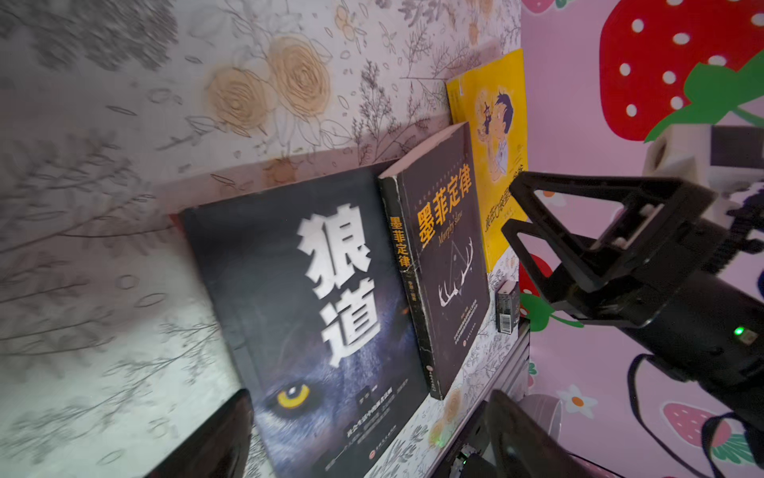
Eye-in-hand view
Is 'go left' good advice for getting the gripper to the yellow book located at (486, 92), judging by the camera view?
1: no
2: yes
1
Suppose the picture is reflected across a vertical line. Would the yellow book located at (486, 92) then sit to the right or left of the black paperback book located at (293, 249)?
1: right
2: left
2
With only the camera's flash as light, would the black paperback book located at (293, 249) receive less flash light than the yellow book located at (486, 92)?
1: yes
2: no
2
